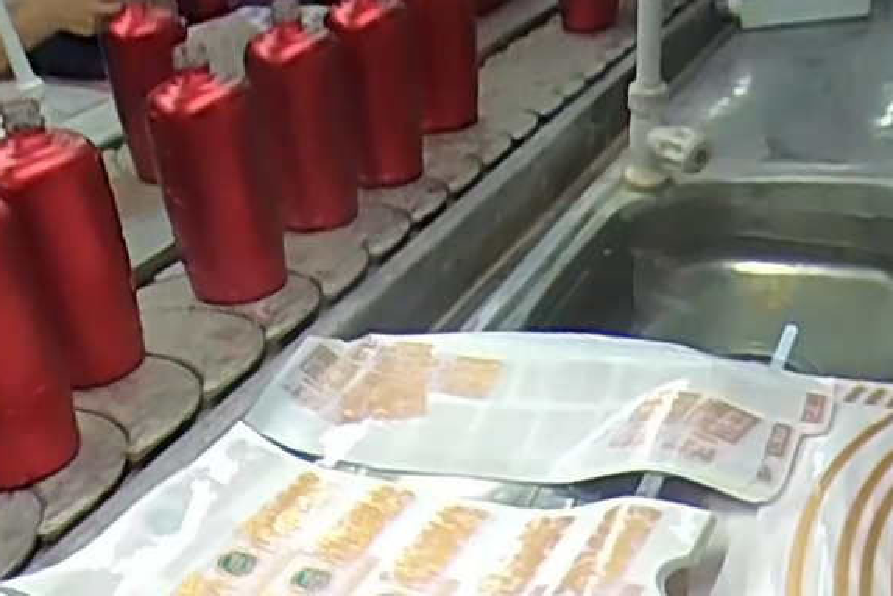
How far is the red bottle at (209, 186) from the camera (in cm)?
84.3
